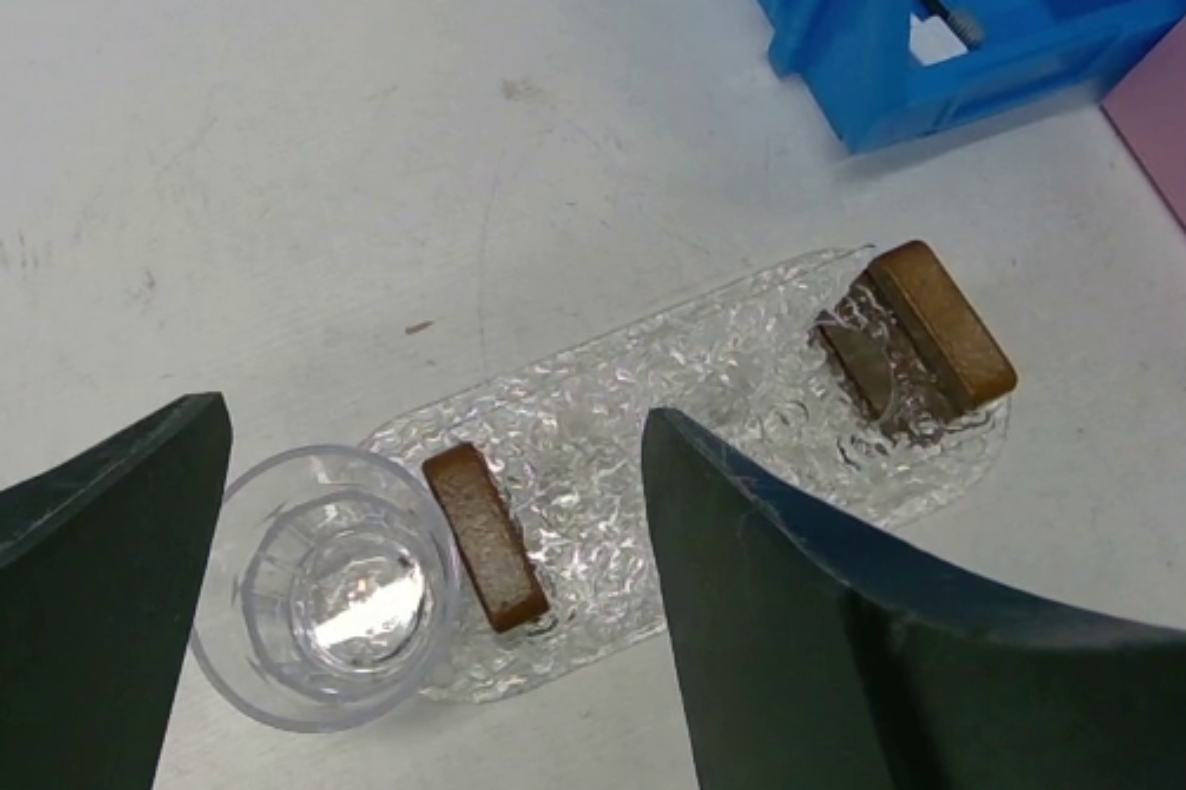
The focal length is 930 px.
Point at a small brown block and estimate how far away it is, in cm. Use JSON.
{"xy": [491, 543], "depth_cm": 28.5}
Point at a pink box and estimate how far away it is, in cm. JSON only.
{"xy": [1165, 104], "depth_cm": 38.8}
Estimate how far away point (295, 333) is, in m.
0.403
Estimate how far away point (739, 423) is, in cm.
37.7
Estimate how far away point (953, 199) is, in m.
0.412
